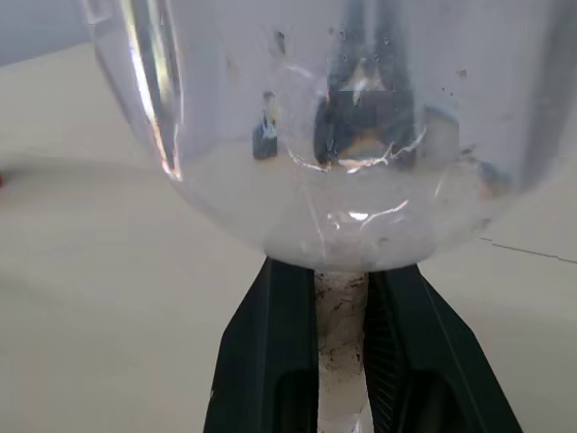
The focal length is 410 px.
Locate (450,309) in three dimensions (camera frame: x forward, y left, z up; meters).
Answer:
(0.070, -0.028, -0.016)

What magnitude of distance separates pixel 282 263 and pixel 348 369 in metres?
0.03

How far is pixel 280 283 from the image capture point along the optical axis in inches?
2.72

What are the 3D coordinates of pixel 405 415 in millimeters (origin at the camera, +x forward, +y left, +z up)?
(63, -18, -31)

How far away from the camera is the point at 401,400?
0.203ft

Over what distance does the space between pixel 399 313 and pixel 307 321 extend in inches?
0.59

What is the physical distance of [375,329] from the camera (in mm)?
69

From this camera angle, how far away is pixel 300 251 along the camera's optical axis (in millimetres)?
76

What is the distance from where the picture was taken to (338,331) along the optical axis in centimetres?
7.5

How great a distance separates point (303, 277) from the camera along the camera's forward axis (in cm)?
7.0

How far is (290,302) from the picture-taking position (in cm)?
6.6

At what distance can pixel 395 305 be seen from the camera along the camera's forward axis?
66 mm

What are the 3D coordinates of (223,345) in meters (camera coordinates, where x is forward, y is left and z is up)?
(0.064, 0.010, -0.020)

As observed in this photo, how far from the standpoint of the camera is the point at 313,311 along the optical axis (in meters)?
0.07

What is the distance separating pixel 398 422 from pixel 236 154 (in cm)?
6.9
